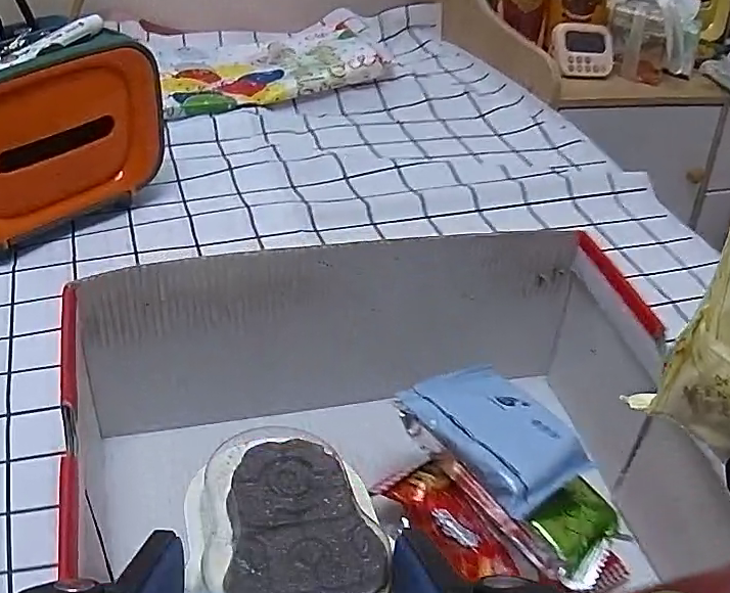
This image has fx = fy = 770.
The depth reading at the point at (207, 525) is 6.2 inches.
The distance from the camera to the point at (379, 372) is 17.3 inches.
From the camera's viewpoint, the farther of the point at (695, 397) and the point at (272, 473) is the point at (695, 397).
